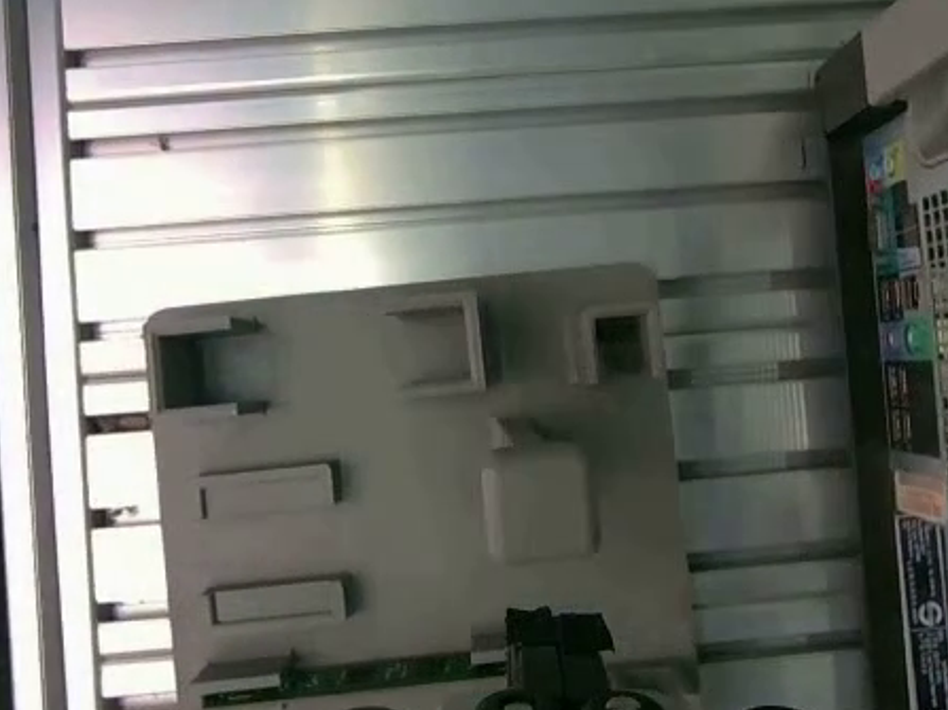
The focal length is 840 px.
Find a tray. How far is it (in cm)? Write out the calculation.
Pixel: (314, 424)
Edges: (164, 545), (676, 490)
Size in pixels = √((676 - 164)² + (545 - 490)²) = 515 px
Physical size ≈ 21.6 cm
Distance from the camera = focal length · physical size / size in pixels = 840 · 21.6 / 515 = 35.2 cm
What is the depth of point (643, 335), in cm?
33.0
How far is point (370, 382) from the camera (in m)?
0.353
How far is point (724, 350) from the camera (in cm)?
36.7
